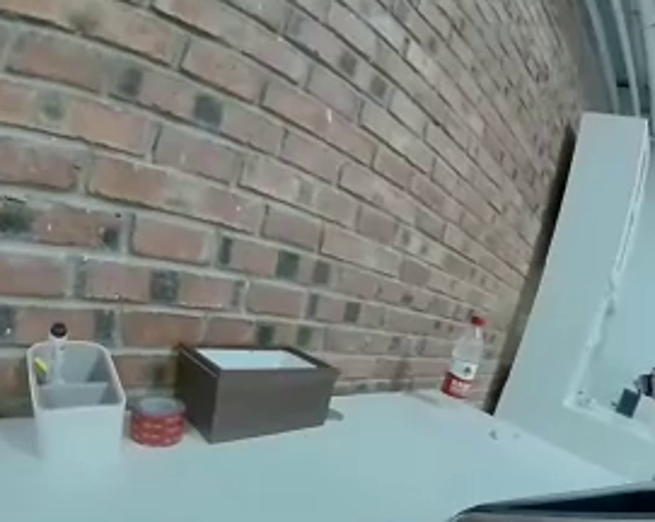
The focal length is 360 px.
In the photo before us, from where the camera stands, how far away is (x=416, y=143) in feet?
2.513

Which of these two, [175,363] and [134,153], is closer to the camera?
[134,153]

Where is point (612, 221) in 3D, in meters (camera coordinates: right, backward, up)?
(1.005, -1.152, 0.212)

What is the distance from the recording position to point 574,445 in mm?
1033

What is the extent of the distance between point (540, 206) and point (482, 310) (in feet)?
1.701

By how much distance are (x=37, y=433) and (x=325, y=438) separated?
36.0 cm

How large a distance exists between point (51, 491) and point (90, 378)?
169 millimetres

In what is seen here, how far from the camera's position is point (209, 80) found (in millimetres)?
476

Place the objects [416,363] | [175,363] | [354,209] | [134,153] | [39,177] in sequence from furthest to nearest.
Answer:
[416,363], [354,209], [175,363], [134,153], [39,177]

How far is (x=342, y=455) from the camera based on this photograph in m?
0.434

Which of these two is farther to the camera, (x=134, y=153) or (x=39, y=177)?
(x=134, y=153)

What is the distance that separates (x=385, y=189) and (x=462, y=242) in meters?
0.349

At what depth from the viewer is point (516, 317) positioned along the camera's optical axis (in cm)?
136.3

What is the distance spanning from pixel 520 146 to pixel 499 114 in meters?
0.186

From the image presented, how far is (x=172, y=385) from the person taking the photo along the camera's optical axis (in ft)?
1.569

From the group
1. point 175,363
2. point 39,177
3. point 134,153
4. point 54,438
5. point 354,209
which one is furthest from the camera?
point 354,209

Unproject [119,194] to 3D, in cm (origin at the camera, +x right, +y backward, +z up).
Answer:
(-24.0, -42.1, 8.9)

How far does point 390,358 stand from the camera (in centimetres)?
82.4

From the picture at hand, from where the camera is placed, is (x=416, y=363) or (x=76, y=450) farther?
(x=416, y=363)

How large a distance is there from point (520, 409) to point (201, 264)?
1.264 metres

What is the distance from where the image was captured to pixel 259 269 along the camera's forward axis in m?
0.564

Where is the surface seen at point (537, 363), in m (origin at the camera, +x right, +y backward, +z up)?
(0.789, -1.203, -0.342)

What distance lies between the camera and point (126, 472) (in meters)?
0.294
